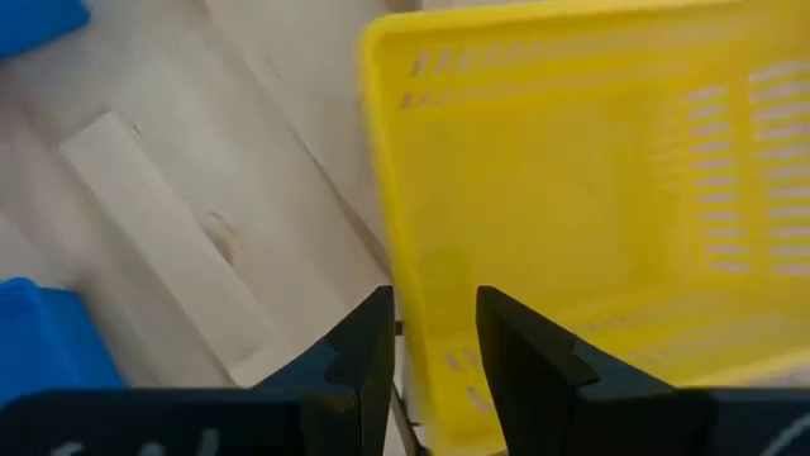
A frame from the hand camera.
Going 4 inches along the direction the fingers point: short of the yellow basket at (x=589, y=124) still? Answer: Yep
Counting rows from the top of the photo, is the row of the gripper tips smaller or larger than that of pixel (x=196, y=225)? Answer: Larger
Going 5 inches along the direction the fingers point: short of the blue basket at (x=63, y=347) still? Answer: Nope
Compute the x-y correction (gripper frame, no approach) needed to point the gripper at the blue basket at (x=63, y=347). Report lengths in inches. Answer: Left by 7.7 inches and down by 3.2 inches
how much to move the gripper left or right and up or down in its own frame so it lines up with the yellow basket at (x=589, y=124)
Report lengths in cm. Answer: Right by 9.2 centimetres and up by 3.2 centimetres
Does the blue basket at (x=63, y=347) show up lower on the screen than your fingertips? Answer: Yep
